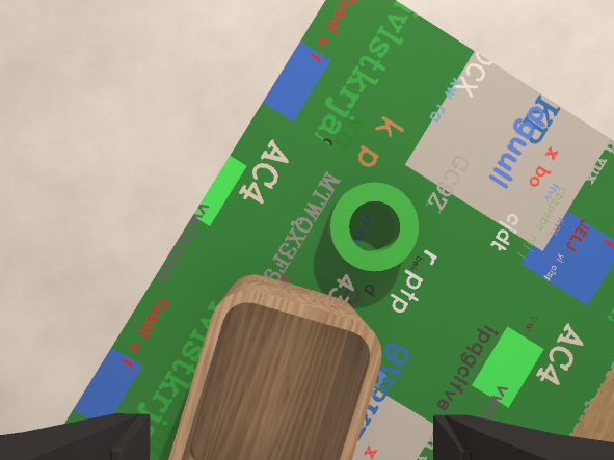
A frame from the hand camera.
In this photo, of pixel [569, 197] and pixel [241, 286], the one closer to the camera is pixel [241, 286].
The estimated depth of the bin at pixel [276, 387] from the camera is thirteen inches.
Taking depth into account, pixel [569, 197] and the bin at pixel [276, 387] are nine inches apart.
